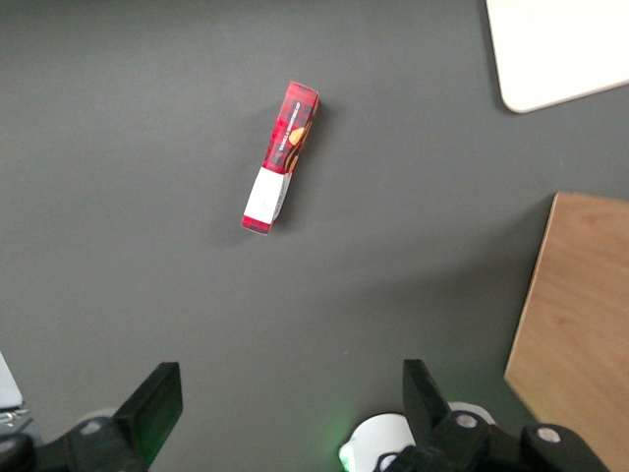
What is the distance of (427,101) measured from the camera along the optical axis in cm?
60.4

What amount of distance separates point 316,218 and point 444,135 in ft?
0.817

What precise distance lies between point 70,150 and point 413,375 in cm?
69.0

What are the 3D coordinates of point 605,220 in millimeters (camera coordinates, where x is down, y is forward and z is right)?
(-28, 521, 397)

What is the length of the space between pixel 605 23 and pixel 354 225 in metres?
0.482

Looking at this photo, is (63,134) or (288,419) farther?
(288,419)

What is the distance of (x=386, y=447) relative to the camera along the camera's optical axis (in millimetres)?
676

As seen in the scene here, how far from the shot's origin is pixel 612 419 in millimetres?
469

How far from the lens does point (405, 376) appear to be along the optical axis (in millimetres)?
145

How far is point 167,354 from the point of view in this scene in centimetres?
71.7

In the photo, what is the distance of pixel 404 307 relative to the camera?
69.0cm

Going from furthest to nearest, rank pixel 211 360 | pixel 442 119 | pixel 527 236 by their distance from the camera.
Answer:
pixel 211 360
pixel 527 236
pixel 442 119

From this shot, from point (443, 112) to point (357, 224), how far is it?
0.227 metres

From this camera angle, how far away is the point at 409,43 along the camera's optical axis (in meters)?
0.583

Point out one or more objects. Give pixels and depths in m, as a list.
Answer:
- box (279, 157): 0.527 m
- tray (560, 49): 0.580 m

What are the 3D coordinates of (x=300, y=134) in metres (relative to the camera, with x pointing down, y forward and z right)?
(-0.147, 0.524, -0.023)

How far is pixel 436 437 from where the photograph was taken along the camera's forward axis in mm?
98
